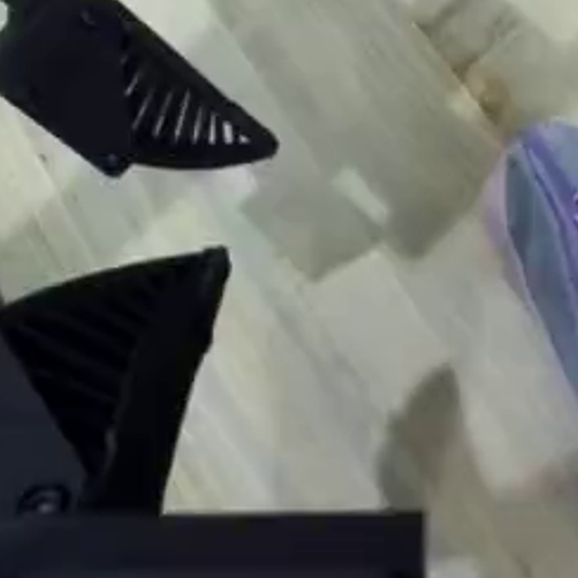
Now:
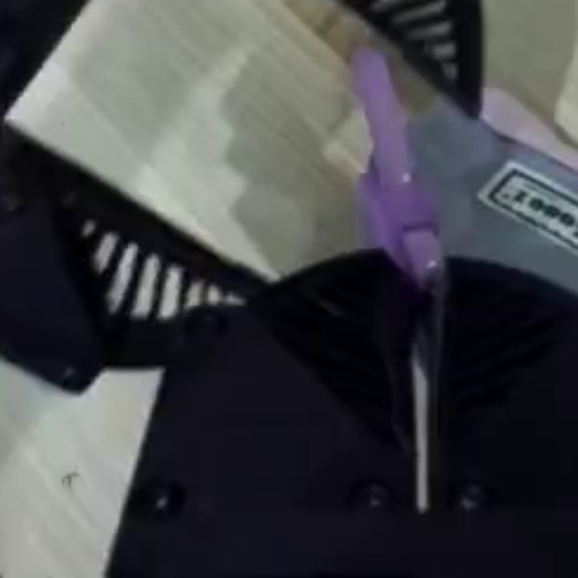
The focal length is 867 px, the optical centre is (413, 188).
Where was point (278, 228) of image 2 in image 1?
[391, 194]
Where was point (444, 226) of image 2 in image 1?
[571, 168]
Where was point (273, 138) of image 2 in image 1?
[402, 132]
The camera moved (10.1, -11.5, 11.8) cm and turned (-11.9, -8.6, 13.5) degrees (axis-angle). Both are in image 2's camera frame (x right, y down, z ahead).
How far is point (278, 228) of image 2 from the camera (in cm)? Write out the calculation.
Match in image 1: (391, 194)
Lens distortion: small
Corrected for the turn = (391, 194) rotated by (11.9, 8.6, -13.5) degrees = (502, 2)
Shift in y = 2 - 228 = -226 px
Pixels from centre = 2 - 188 = -186 px
Depth = (focal length · move down - pixels from centre · move ahead) / shift = (867 · (-11.5) - (-186) · 11.8) / (-226) = (-9970.5 - (-2194.8)) / (-226) = -7775.7 / (-226) = 34.4 cm
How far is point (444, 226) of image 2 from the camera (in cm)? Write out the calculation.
Match in image 1: (571, 168)
Lens distortion: small
Corrected for the turn = (571, 168) rotated by (11.9, 8.6, -13.5) degrees = (685, -75)
Shift in y = -75 - 226 = -301 px
Pixels from centre = -75 - 188 = -263 px
Depth = (focal length · move down - pixels from centre · move ahead) / shift = (867 · (-11.5) - (-263) · 11.8) / (-301) = (-9970.5 - (-3103.4)) / (-301) = -6867.1 / (-301) = 22.8 cm
